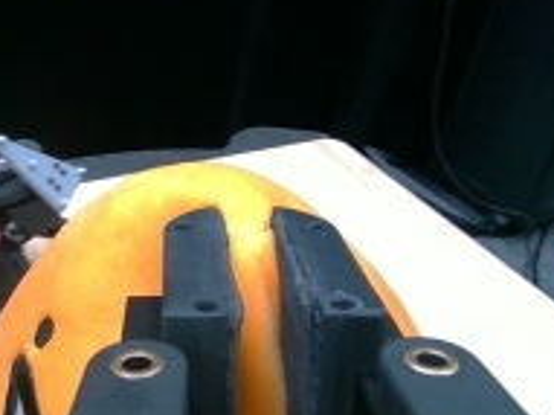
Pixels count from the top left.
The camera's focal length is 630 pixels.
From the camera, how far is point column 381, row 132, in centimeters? 194.8 centimeters
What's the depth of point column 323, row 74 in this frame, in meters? 1.766 meters
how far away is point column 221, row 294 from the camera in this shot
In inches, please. 3.1 inches
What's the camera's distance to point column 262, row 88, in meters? 1.669 meters
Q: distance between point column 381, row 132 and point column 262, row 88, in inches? 17.8 inches
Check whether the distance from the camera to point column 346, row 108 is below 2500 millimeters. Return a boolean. true
